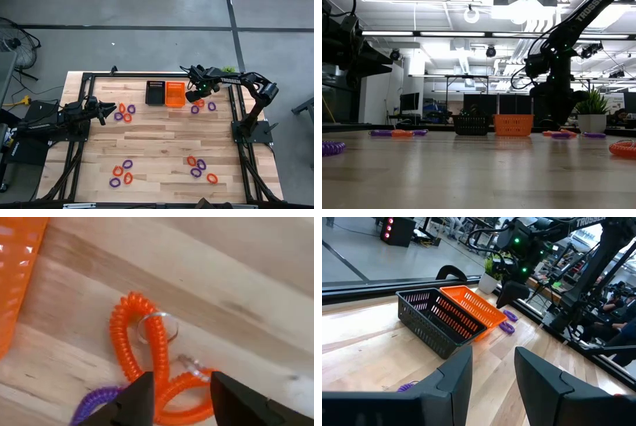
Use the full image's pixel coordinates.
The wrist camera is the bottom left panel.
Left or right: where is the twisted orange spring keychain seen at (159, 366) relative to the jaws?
left
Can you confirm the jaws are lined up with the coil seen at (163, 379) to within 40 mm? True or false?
true
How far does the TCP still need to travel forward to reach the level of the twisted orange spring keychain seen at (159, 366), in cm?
2.7 cm
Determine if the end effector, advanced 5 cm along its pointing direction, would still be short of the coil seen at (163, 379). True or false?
false
